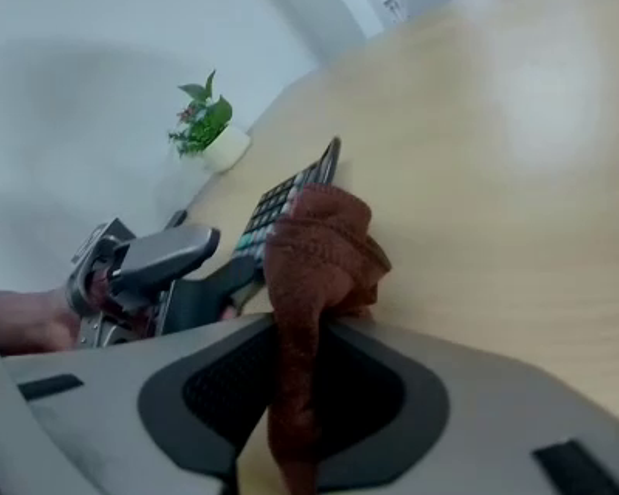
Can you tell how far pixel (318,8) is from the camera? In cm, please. Somewhere near 83 centimetres.
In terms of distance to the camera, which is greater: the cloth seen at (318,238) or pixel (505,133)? Pixel (505,133) sits farther back.
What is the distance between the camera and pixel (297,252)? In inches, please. Roughly 4 inches.
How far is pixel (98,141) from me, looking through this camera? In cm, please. About 41 centimetres.
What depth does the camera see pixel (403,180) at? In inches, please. 7 inches, roughly.
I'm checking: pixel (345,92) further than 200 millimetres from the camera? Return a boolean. True
